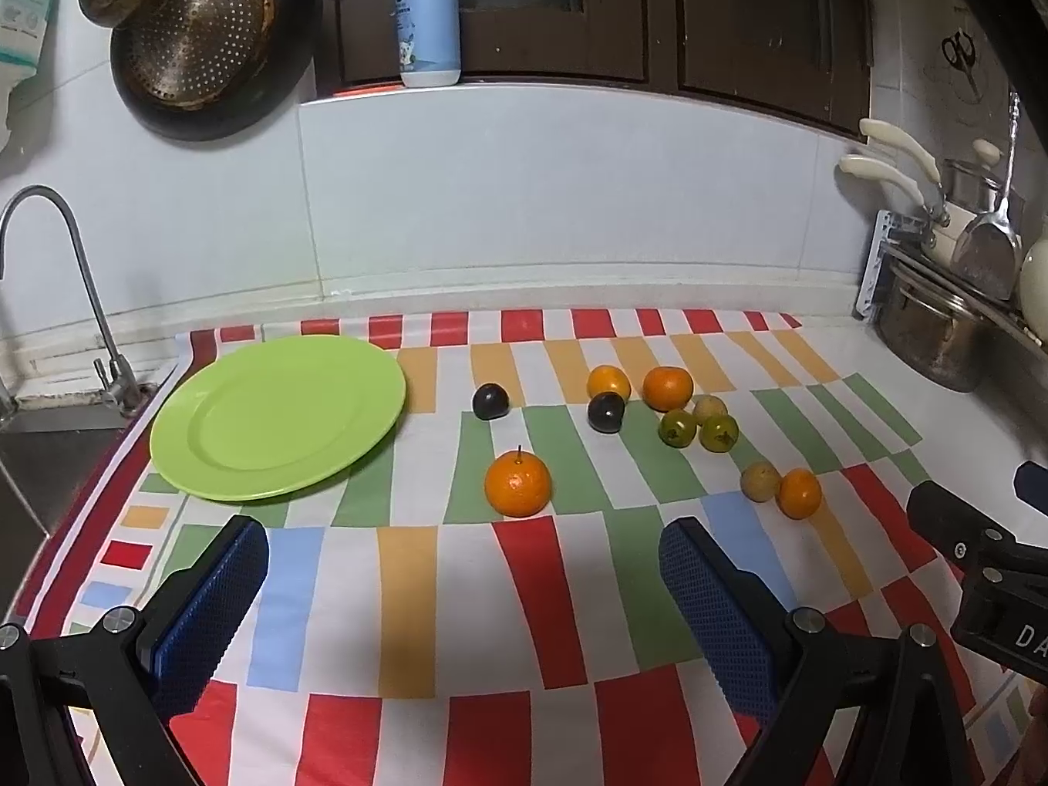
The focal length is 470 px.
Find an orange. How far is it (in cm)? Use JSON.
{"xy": [517, 479], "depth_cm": 26.9}
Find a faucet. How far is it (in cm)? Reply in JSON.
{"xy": [123, 392], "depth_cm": 39.9}
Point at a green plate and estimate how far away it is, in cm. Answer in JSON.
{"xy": [278, 416], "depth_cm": 36.9}
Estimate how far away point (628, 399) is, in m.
0.361
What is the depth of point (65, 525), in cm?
26.2
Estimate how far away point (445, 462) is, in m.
0.325
